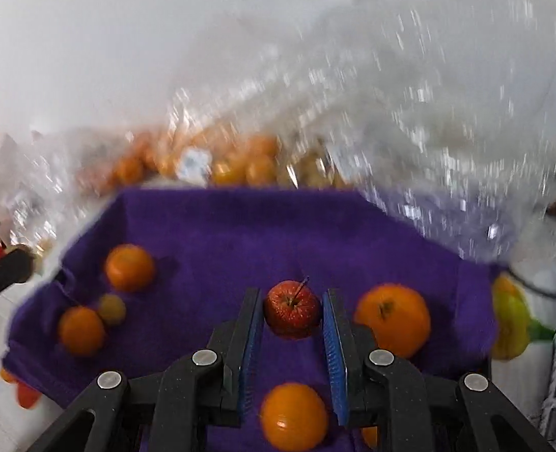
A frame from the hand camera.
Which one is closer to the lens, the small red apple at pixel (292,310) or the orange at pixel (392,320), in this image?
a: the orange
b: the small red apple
b
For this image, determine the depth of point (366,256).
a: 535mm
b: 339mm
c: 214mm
c
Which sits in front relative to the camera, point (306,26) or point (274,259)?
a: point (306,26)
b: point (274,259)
b
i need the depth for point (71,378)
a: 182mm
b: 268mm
a
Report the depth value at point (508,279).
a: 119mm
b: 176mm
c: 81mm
b
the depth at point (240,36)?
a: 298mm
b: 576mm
a
